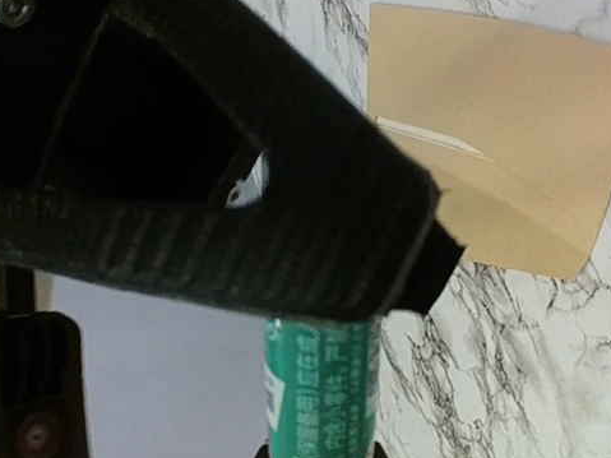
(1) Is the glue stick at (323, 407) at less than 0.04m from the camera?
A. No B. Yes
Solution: A
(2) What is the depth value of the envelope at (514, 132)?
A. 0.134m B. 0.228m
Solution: B
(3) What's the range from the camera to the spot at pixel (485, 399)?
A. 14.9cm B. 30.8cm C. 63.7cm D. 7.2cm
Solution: B
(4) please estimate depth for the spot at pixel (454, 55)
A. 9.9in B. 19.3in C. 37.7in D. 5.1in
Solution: A
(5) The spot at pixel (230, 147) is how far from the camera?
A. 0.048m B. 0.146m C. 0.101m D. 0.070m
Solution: C
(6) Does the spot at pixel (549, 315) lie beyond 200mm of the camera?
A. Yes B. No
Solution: A
